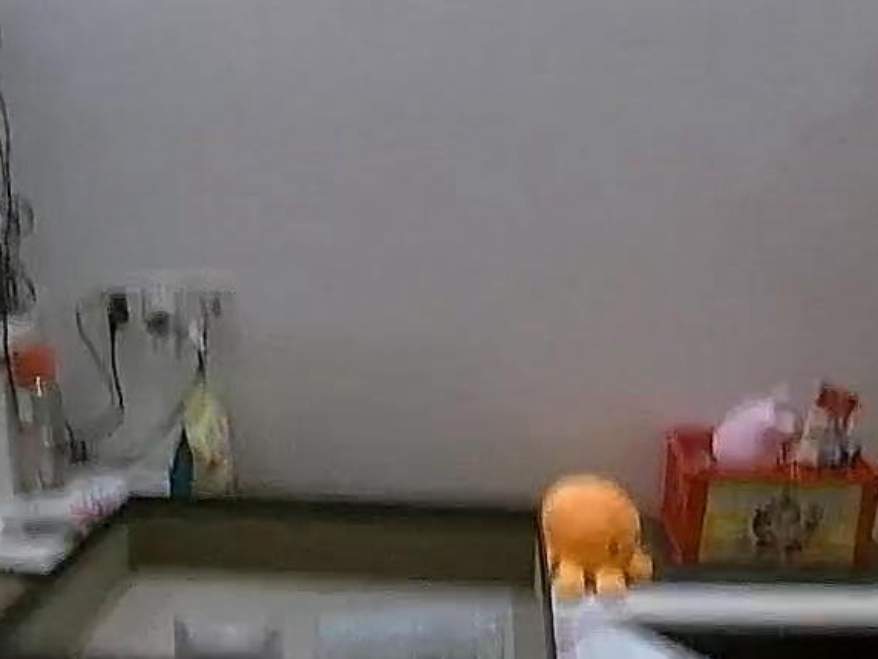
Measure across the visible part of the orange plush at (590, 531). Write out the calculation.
True size: about 17.3 cm
Opposite edges: (578, 476), (606, 597)
Size in pixels = sqrt((606 - 578)^2 + (597 - 476)^2) = 124 px
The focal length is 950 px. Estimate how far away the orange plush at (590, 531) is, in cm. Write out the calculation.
Depth = focal length * true size / size in pixels = 950 * 17.3 / 124 = 132.5 cm
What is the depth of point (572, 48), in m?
1.358
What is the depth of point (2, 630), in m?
0.441
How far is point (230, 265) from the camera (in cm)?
152.5
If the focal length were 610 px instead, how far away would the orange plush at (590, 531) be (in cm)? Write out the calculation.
Depth = focal length * true size / size in pixels = 610 * 17.3 / 124 = 85.1 cm
